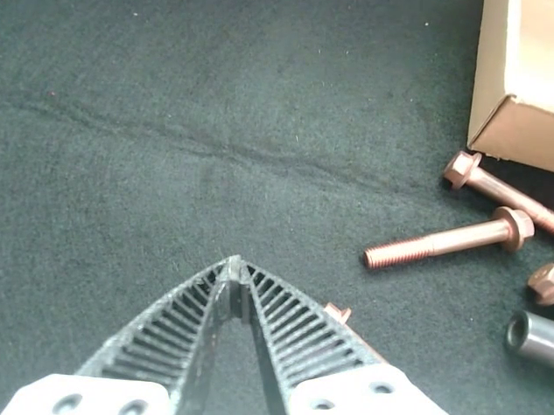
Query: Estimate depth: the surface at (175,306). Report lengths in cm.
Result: The camera is 10 centimeters from the surface at (175,306).
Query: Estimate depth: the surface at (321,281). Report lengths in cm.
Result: The camera is 17 centimeters from the surface at (321,281).
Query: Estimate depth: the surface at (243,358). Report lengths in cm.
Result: The camera is 15 centimeters from the surface at (243,358).
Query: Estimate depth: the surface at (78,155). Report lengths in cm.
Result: The camera is 19 centimeters from the surface at (78,155).
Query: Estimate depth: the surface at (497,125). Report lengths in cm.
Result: The camera is 18 centimeters from the surface at (497,125).
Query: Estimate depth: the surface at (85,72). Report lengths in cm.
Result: The camera is 21 centimeters from the surface at (85,72).
